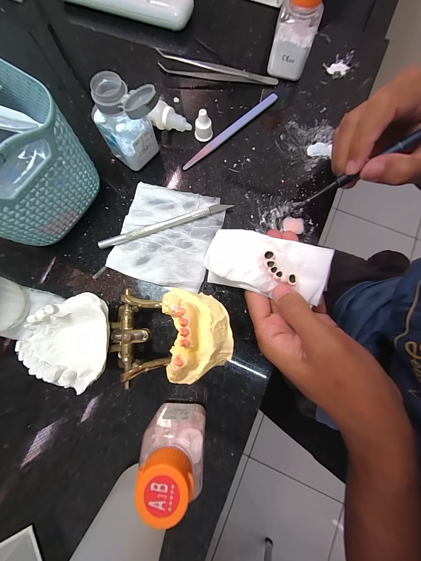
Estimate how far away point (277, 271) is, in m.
0.166
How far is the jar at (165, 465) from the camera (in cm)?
14.4
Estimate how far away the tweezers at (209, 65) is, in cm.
24.0
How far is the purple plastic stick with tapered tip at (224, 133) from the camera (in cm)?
23.2
